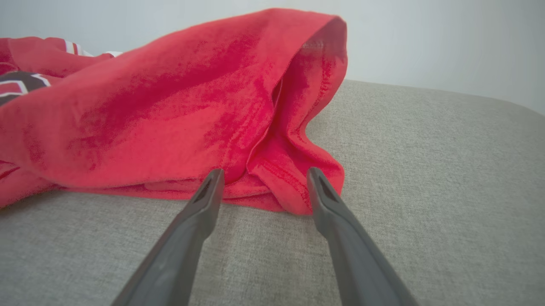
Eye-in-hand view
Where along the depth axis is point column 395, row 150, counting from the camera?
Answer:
Looks like 169 mm.
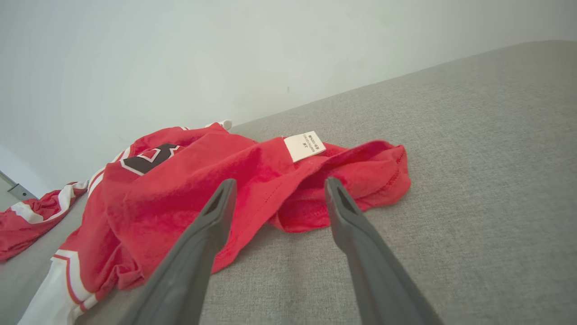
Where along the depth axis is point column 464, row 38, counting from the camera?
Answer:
Looks like 445 mm.
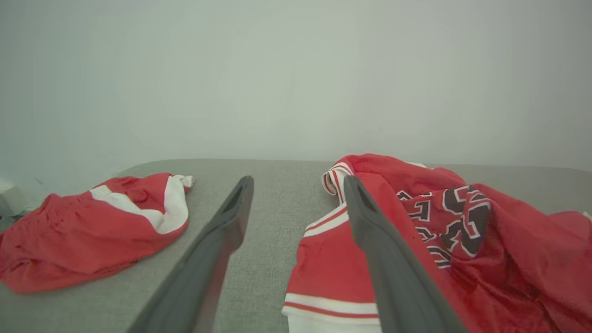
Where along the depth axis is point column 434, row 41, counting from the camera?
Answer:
Looks like 489 mm.
